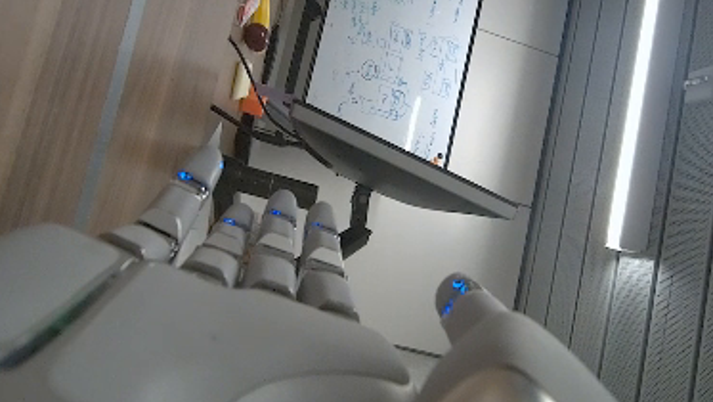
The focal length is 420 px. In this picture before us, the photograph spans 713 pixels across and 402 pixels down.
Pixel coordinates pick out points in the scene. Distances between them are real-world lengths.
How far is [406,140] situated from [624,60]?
1.088m

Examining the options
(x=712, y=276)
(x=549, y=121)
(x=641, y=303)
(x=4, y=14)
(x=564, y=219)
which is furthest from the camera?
(x=549, y=121)

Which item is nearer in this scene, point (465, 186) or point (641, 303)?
point (465, 186)

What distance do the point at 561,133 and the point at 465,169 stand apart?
553mm

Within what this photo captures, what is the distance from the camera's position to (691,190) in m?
1.573

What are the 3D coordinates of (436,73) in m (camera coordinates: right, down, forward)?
(0.409, -0.603, 2.147)

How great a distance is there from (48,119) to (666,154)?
205.2cm

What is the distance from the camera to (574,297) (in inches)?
80.47

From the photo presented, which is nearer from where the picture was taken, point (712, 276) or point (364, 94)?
point (712, 276)

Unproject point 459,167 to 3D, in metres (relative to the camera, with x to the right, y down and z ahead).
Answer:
(0.586, -0.179, 2.405)

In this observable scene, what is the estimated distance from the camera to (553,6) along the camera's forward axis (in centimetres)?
249.0

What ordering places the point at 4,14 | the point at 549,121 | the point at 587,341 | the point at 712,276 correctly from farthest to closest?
the point at 549,121 → the point at 587,341 → the point at 712,276 → the point at 4,14

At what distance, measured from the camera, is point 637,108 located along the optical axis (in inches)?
67.24

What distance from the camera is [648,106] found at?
1702 mm

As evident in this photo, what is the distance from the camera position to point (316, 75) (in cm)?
203.2

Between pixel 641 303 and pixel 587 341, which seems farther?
pixel 587 341

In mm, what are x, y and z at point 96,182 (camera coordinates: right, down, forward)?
(-159, -11, 257)

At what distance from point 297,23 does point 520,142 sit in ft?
4.604

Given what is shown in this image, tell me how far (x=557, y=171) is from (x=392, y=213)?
924 millimetres

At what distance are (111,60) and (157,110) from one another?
0.094 metres

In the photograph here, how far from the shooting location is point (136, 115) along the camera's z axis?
0.291 m

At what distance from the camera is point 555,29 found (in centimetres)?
249.3

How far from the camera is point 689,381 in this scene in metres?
1.451
